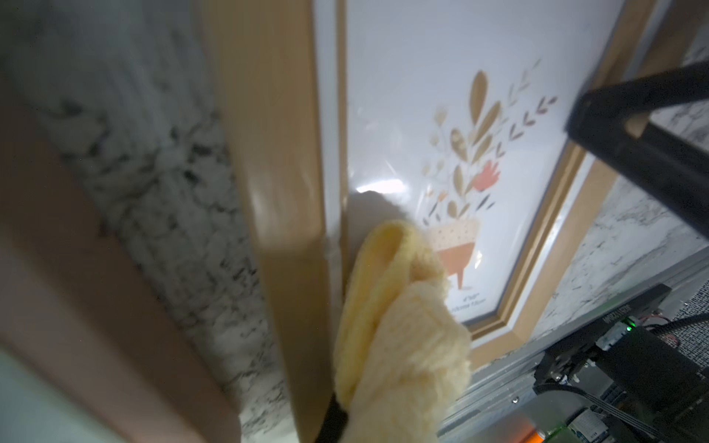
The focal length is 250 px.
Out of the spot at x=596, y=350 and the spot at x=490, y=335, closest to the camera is the spot at x=490, y=335.
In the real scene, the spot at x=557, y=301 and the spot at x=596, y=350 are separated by 14.2 cm, point to point.
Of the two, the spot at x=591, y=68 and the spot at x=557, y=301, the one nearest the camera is the spot at x=591, y=68.
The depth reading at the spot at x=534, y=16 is 6.3 cm.
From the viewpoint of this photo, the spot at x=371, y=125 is 6.2 cm away.
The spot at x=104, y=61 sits 4.3 cm from the camera.
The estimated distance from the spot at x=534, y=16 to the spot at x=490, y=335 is 14.1 cm.
